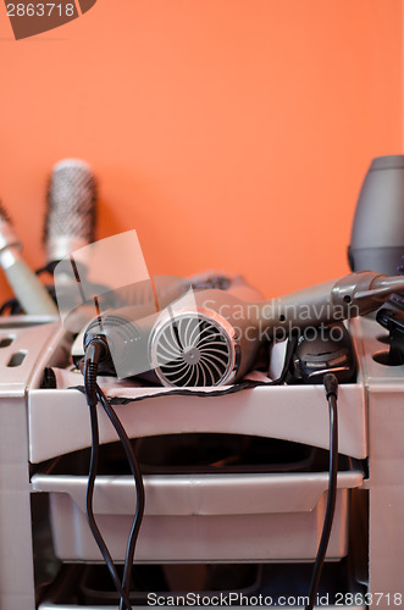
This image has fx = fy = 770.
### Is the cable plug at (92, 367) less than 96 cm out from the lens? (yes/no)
Yes

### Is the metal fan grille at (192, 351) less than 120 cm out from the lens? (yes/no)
Yes

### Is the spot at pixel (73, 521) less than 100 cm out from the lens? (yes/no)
Yes

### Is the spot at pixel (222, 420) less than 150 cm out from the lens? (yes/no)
Yes

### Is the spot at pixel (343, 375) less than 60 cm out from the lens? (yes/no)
No

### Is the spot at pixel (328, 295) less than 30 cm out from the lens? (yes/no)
No

